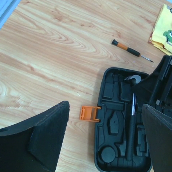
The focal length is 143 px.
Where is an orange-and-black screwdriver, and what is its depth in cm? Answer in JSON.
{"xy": [130, 50], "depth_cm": 42.7}
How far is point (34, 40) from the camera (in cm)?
37.2
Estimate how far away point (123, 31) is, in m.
0.449
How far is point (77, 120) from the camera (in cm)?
35.0
